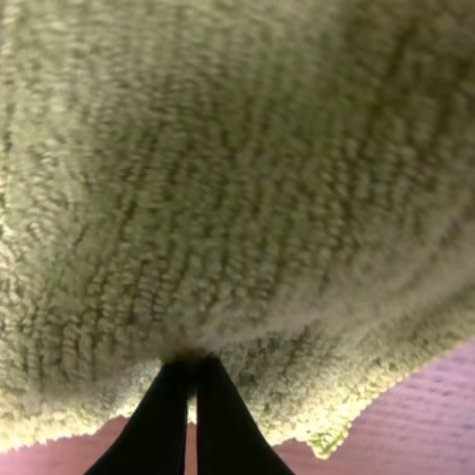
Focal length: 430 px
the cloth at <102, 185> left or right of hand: Left.
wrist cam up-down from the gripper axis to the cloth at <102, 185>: Up by 5.0 cm.
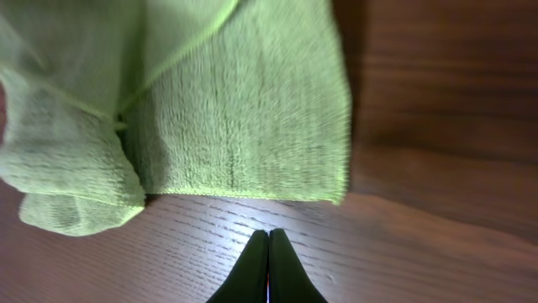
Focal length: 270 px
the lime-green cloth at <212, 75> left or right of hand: Left.
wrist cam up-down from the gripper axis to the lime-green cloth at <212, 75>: Up by 4.6 cm.
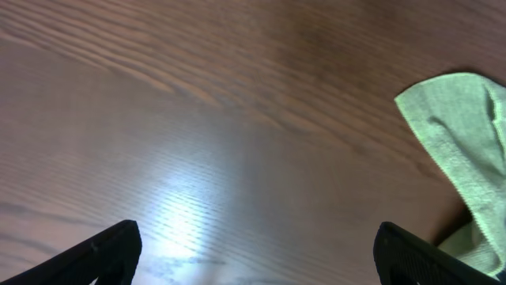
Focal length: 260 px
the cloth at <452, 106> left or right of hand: Right.
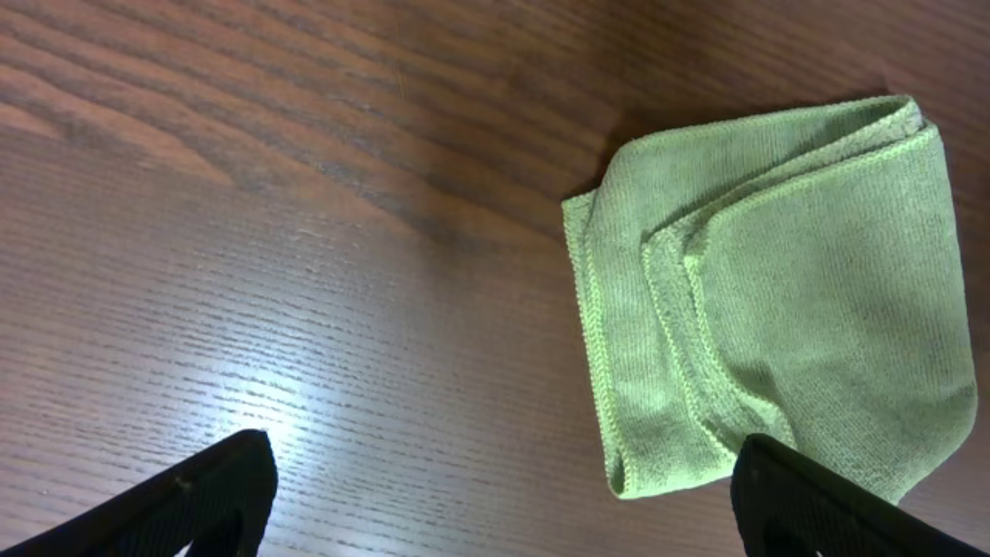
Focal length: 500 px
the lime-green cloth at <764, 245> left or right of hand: Right.
